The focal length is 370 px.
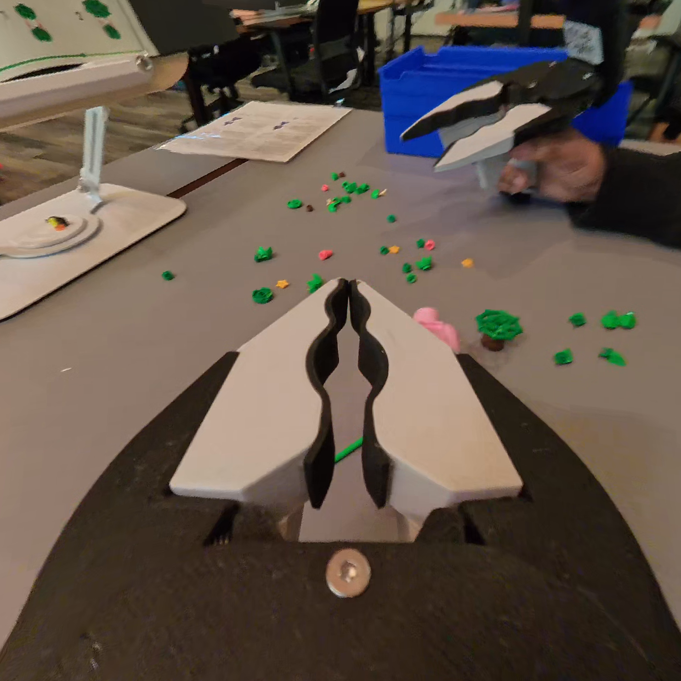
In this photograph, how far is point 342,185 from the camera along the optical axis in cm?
44.6

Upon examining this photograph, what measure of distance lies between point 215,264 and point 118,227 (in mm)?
131

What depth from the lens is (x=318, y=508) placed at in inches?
7.08

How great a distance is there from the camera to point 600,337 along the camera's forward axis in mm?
253

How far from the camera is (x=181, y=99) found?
348.7 cm

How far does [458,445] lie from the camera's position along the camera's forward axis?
73 mm

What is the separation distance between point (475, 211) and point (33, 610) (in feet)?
1.390

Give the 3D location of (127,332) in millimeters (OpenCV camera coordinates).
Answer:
(-157, -7, 282)

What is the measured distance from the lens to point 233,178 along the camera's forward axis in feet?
1.559

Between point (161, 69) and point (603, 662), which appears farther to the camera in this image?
point (161, 69)

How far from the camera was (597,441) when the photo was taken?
202mm

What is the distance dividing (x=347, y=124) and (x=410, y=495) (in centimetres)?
68.0

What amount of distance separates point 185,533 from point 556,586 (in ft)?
0.177

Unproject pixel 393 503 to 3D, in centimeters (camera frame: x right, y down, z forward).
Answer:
(1.1, 3.3, 7.6)

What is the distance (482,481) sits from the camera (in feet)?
0.218

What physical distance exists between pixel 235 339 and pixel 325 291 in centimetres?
16.5

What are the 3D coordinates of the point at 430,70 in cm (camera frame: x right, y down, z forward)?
(15.1, -44.8, 57.9)

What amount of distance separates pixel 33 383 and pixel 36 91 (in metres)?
0.194

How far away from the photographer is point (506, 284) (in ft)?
0.982
